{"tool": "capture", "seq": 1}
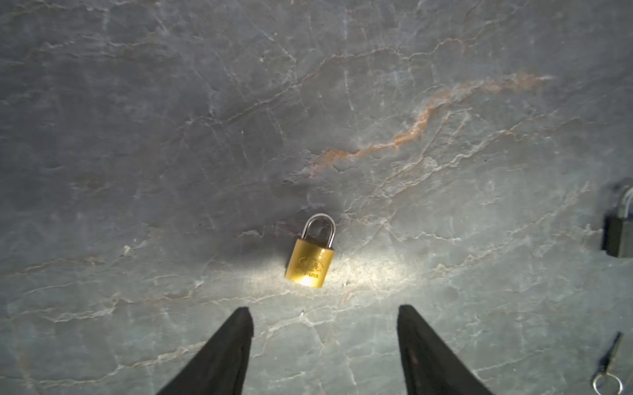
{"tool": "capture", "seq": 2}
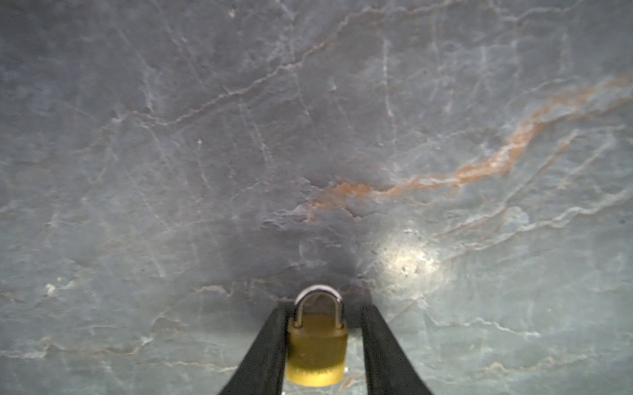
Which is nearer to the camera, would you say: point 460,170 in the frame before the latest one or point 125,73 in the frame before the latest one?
Point 125,73 in the frame before the latest one, by the look of it.
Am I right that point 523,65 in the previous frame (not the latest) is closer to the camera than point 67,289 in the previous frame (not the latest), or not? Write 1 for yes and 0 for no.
0
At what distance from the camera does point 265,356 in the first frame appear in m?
Roughly 0.15 meters.
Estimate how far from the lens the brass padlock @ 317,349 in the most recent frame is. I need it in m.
Roughly 0.08 meters.
